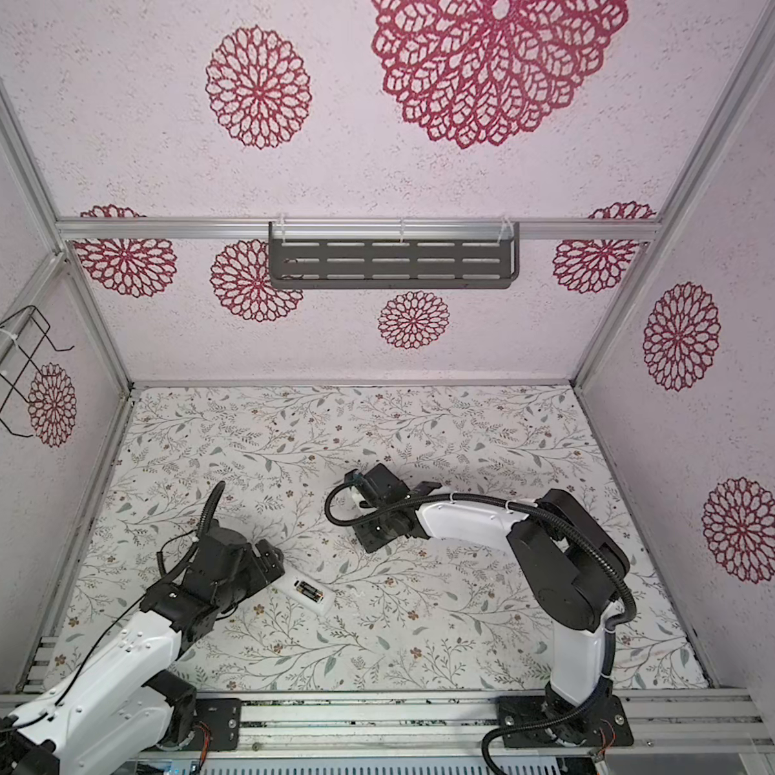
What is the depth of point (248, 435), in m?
1.131
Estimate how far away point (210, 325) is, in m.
1.141
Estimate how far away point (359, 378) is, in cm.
127.5
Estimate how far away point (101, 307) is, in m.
1.095
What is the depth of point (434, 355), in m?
1.230
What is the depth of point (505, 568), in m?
0.924
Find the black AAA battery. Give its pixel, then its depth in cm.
(309, 590), 87.7 cm
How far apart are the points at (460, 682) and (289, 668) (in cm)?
28.6
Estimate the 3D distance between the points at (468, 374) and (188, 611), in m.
0.936
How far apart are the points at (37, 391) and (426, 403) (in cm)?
84.8
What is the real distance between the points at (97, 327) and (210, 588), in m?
0.750
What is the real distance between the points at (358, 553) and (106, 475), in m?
0.590
